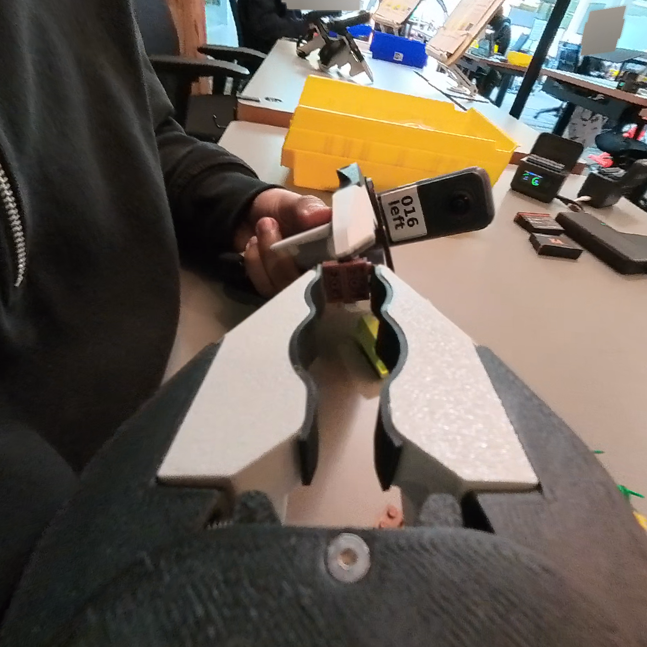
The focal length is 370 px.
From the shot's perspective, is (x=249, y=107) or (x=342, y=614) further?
(x=249, y=107)

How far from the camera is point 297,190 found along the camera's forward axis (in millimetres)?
484

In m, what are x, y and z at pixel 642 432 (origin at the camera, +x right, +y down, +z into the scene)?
(0.235, 0.079, 0.258)

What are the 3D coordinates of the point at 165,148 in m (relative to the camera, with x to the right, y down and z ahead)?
(-0.140, -0.160, 0.337)

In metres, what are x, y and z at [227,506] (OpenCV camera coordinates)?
(-0.016, 0.031, 0.066)

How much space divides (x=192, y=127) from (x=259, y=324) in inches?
41.50

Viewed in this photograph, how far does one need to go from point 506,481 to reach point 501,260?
41.5cm

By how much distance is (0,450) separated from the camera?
147 mm

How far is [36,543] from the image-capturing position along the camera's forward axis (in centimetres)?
13.6

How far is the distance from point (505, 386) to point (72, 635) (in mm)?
80

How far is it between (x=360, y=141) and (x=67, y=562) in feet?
1.541

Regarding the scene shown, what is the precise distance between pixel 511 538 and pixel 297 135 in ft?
1.532

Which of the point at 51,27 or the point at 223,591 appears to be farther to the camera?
the point at 51,27

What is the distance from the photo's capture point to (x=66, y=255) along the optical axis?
18.9 centimetres

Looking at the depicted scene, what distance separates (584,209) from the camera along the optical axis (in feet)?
1.931

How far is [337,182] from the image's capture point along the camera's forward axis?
48.0 cm

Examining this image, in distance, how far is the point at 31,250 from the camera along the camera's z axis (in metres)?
0.171

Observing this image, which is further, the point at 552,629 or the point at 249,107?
the point at 249,107

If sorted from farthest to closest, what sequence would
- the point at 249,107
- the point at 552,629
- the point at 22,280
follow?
1. the point at 249,107
2. the point at 22,280
3. the point at 552,629

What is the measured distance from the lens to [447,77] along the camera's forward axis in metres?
1.470

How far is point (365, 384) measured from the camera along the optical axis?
0.859 ft

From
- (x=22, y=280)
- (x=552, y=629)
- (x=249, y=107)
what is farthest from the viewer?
(x=249, y=107)
